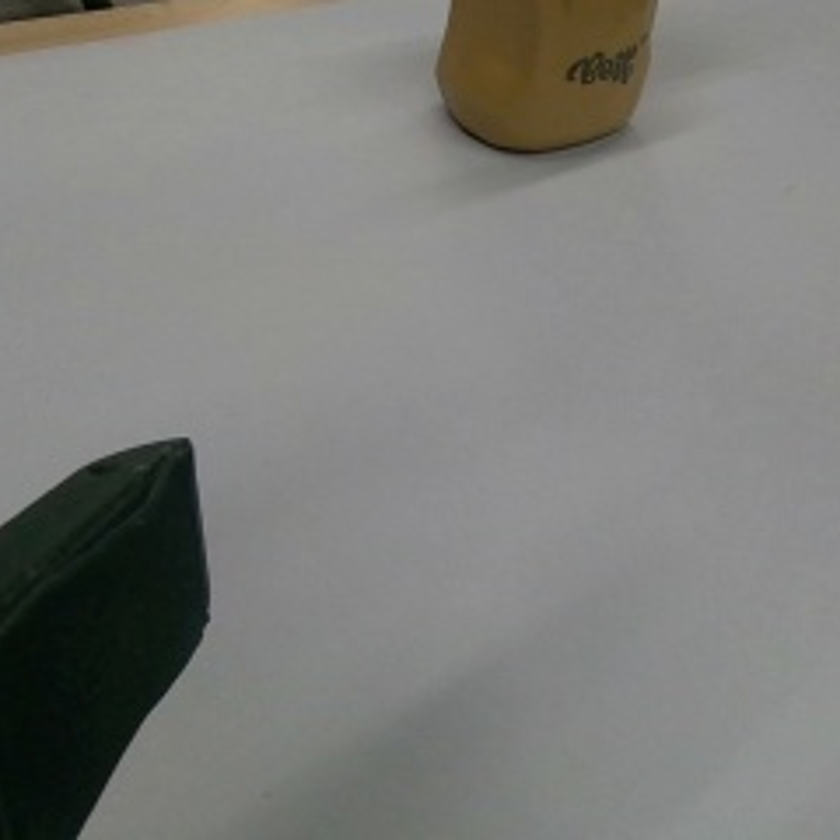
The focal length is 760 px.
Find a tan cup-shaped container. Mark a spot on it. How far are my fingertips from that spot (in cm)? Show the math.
Where the fingertips would meet: at (548, 470), depth ≈ 11.4 cm
Tan cup-shaped container: at (540, 64), depth ≈ 27.1 cm
Ahead = object depth - fingertip depth = 27.1 - 11.4 = 15.7 cm
Right of the fingertips ≈ 1.1 cm
Down from the fingertips ≈ -13.5 cm
Distance = √(ahead² + right² + down²) = √(15.7² + 1.1² + (-13.5)²) = 20.7 cm
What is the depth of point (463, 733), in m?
0.143
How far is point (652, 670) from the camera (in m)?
0.155
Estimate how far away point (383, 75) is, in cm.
34.2
